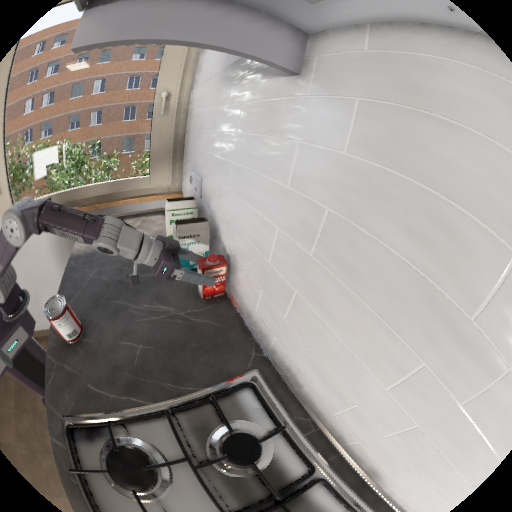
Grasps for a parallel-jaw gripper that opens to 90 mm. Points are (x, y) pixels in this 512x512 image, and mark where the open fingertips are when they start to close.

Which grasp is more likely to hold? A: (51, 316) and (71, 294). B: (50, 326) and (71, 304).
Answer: B

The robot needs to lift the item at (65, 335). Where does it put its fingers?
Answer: [[49, 325], [71, 304]]

